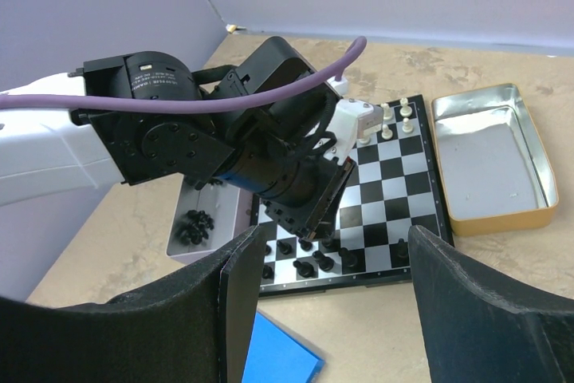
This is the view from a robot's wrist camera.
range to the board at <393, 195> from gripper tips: 32.5cm
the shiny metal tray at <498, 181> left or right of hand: right
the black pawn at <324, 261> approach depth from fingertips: 13.1cm
